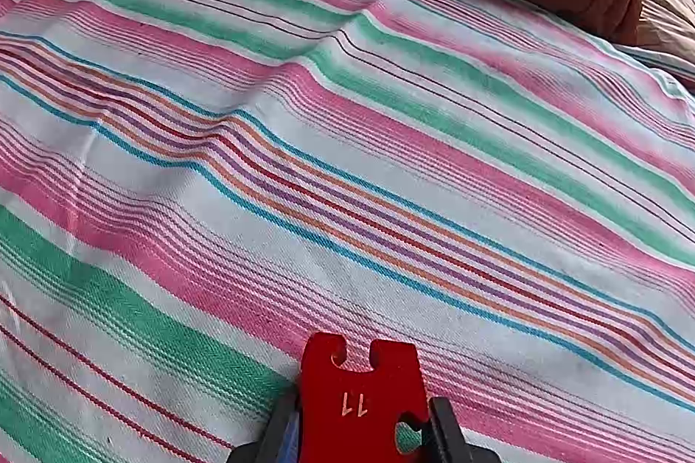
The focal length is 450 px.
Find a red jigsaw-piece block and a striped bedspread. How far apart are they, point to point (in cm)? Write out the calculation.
Red jigsaw-piece block: pixel (354, 413), depth ≈ 10.9 cm
Striped bedspread: pixel (203, 147), depth ≈ 14.7 cm
Gap in the image plane ≈ 9.7 cm
Depth gap = 14.7 − 10.9 = 3.8 cm
Total distance = √(gap in the image plane² + depth gap²) = √(9.7² + 3.8²) = 10.4 cm
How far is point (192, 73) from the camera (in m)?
0.168
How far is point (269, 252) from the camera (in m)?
0.141
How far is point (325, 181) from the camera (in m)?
0.159
